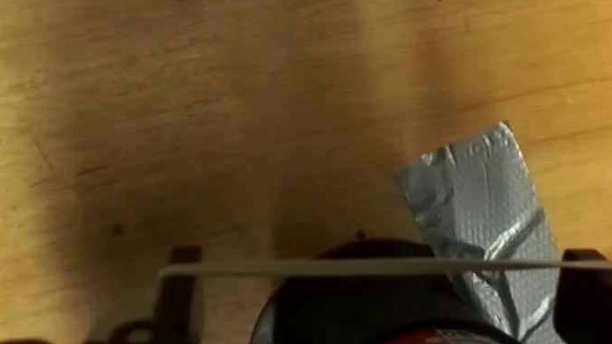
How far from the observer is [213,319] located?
258 mm

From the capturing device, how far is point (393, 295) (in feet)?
0.768

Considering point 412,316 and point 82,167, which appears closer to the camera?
point 412,316

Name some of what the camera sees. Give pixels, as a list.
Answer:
- rubber band (390, 268)

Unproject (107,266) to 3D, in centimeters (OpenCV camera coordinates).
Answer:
(-7.6, 3.6, 25.0)

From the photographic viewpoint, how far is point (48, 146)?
243mm

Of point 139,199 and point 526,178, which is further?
point 526,178

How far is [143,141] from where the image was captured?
0.249m

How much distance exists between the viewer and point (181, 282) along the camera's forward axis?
0.439 feet

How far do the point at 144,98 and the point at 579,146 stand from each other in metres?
0.172

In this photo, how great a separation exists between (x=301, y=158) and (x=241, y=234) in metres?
0.037

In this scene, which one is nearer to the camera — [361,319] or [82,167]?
[361,319]

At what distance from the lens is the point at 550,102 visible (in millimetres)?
270

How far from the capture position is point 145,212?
0.823 feet

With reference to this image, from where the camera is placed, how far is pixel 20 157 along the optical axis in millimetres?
242

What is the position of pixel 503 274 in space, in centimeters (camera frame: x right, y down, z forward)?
(7.8, 4.1, 27.1)
